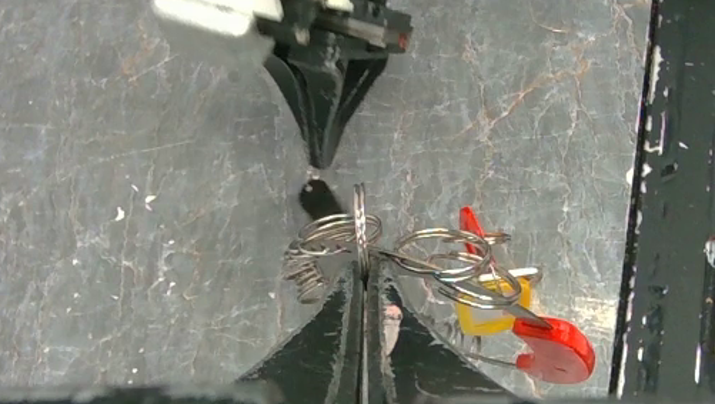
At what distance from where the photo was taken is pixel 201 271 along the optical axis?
0.427 metres

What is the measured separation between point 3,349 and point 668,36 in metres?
0.512

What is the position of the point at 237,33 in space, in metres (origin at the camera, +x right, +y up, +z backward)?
(-0.042, 0.060, -0.219)

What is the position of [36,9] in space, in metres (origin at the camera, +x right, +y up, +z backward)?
(-0.299, 0.180, -0.576)

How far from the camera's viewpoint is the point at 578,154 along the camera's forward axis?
0.398 m

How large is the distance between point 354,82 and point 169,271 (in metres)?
0.190

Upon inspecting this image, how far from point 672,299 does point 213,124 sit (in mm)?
338

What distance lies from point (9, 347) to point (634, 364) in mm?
412

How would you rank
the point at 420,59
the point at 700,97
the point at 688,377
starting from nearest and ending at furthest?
the point at 688,377 → the point at 700,97 → the point at 420,59

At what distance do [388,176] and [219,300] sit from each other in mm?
142

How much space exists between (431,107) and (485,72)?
0.047 meters

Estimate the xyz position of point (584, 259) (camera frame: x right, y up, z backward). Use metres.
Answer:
(0.138, -0.034, -0.370)

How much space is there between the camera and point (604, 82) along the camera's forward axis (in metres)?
0.414

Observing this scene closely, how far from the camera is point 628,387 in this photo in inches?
13.27

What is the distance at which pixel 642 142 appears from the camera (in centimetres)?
39.1

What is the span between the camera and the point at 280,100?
1.541ft

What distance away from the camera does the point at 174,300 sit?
0.424m

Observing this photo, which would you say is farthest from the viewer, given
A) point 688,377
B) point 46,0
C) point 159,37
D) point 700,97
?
point 46,0

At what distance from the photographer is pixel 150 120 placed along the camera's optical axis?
491 millimetres

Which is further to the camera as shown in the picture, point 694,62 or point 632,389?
point 694,62

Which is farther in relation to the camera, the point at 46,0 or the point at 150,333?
the point at 46,0

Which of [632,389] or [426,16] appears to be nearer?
[632,389]

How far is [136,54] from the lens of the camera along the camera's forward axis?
1.716 ft
